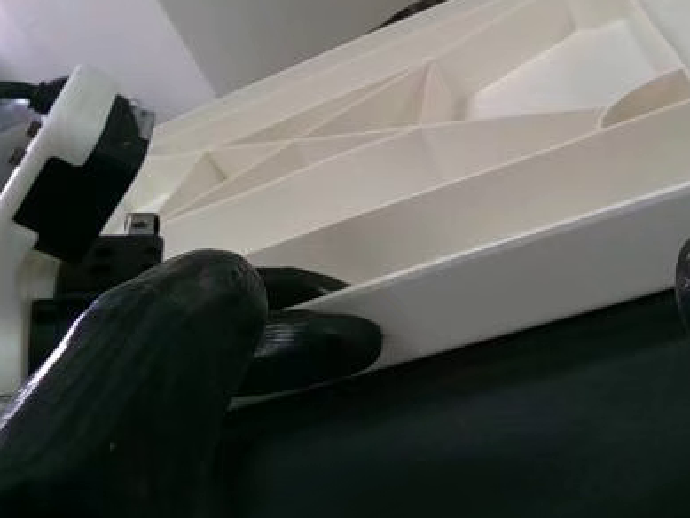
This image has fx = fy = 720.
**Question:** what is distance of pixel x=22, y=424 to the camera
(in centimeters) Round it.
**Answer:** 7

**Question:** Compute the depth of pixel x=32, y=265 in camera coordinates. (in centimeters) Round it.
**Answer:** 21

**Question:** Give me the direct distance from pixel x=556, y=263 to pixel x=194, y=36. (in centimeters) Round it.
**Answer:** 90

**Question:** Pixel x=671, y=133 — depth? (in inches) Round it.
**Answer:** 8

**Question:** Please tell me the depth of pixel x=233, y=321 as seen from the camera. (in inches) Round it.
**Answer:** 4

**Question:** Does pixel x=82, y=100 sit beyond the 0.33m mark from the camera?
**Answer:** no

